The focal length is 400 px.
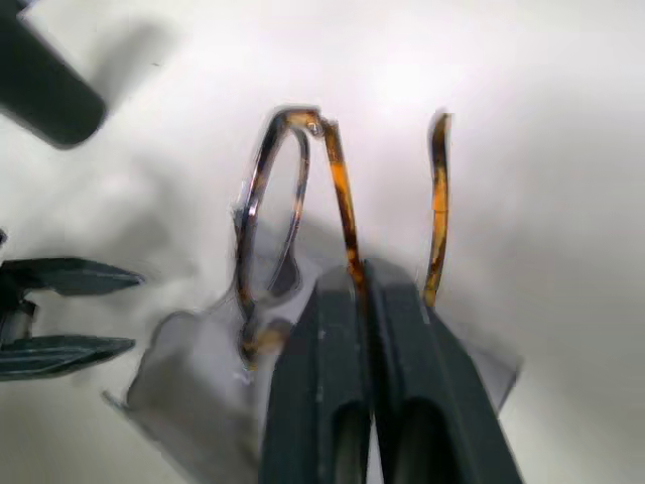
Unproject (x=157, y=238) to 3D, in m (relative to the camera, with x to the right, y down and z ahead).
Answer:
(-0.107, -0.002, 0.264)

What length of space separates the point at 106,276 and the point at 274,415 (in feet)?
0.608

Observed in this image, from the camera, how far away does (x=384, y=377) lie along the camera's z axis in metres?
0.064

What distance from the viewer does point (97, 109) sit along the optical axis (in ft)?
1.061

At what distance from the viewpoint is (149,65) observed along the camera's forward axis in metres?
0.358

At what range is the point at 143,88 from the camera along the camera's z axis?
0.347 metres

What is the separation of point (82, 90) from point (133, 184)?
3.58 inches

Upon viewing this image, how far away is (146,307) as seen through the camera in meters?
0.240

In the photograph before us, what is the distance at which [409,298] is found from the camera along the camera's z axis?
72 mm

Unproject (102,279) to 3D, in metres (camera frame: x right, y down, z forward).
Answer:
(-0.116, 0.021, 0.211)

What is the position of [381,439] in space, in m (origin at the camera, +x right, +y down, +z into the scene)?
(0.011, 0.033, 0.066)

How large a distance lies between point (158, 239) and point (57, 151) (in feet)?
0.557

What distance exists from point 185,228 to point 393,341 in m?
0.220

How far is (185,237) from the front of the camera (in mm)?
256

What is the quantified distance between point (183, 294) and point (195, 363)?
4.5cm

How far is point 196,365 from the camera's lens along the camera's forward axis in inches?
8.24

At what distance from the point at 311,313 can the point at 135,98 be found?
34.4cm

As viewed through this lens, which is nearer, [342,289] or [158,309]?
[342,289]

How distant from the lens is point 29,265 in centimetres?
20.6
